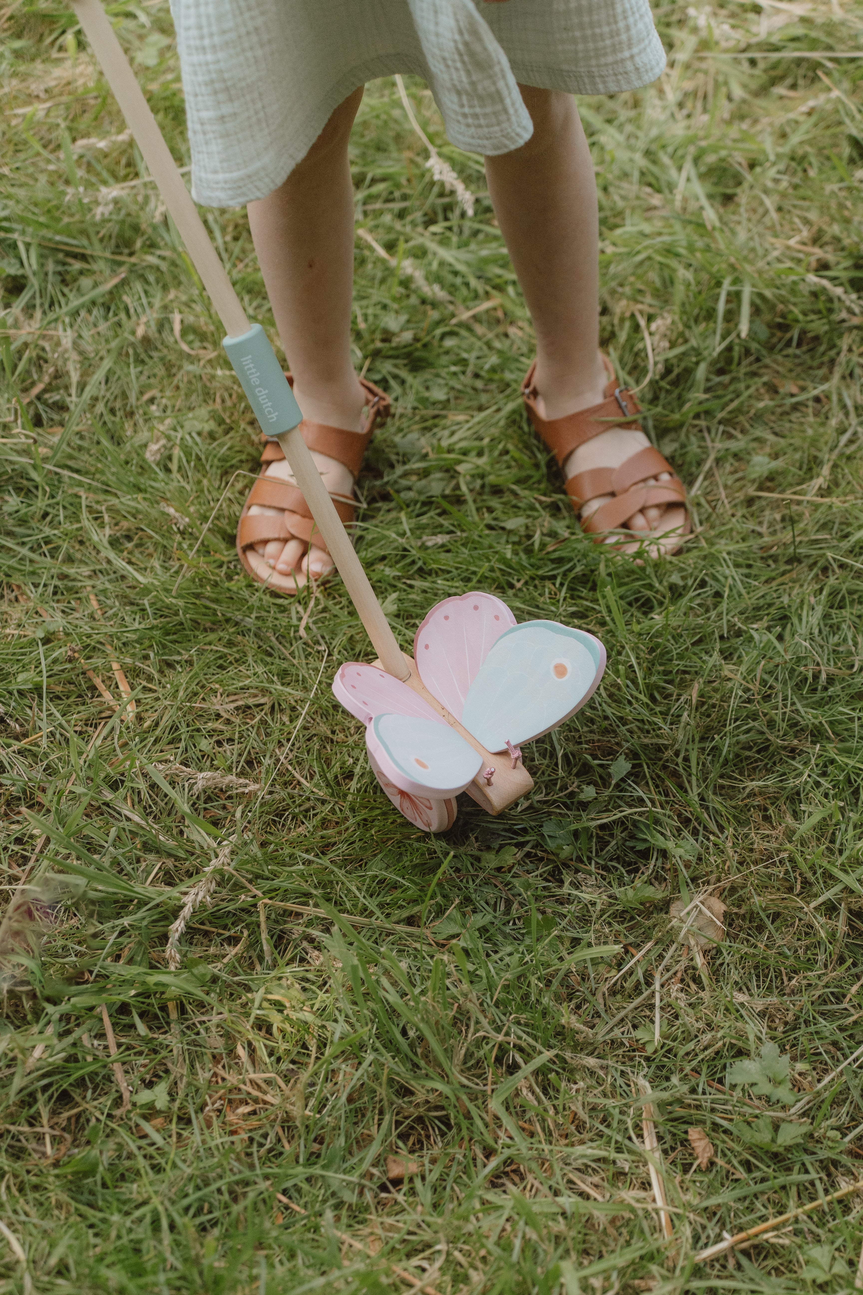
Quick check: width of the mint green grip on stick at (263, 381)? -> 21 millimetres or so.
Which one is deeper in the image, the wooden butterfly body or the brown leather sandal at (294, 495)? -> The brown leather sandal is further.
